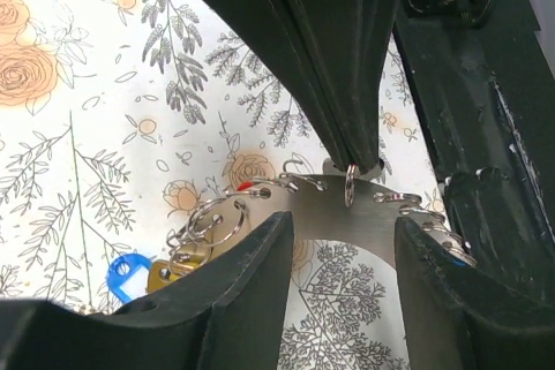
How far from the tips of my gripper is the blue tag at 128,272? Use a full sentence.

From the end effector fingertips to the blue tag at 128,272 it is 5 inches.

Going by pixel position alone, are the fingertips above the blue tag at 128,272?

Yes.

